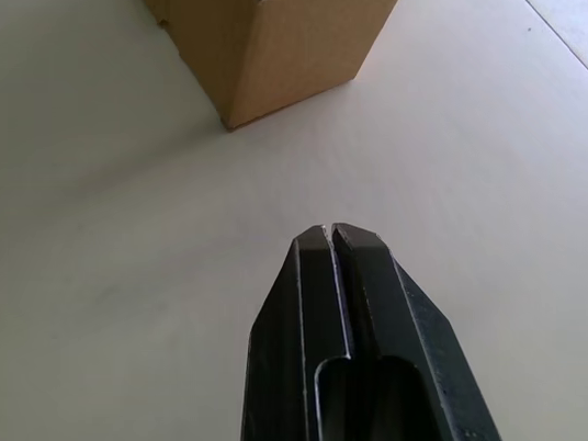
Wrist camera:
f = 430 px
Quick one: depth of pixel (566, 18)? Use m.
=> 0.240
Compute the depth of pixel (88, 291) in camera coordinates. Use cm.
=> 13.7
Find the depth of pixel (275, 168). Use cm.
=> 16.8
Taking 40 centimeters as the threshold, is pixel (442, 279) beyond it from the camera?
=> Nope
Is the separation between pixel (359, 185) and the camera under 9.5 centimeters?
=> Nope
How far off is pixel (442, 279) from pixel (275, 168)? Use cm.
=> 7.6
